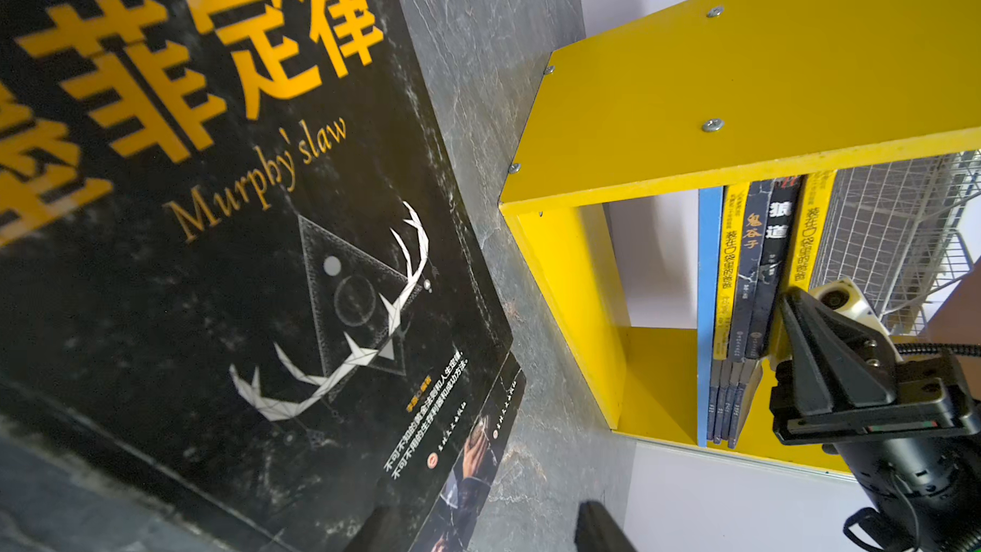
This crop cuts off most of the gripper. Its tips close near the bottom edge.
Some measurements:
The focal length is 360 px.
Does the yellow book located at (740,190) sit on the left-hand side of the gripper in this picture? No
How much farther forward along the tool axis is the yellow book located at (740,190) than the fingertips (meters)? The yellow book located at (740,190): 0.159 m.
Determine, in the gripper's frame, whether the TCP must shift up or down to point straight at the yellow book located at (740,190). The gripper should go up.
